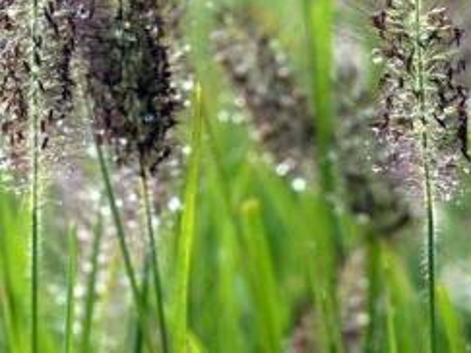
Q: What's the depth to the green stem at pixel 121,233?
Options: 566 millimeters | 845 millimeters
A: 845 millimeters
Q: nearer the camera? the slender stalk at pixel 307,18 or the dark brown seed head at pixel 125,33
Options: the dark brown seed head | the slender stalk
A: the dark brown seed head
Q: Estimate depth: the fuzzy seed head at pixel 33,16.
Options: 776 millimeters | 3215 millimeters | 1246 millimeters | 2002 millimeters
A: 776 millimeters
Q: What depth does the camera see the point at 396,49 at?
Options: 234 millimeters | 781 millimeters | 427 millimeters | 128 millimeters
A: 781 millimeters
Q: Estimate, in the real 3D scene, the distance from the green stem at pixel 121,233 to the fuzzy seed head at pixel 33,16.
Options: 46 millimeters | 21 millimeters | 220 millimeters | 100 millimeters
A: 100 millimeters
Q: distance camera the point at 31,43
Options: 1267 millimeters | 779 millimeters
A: 779 millimeters
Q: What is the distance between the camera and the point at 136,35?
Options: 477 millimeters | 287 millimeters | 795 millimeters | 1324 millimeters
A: 795 millimeters
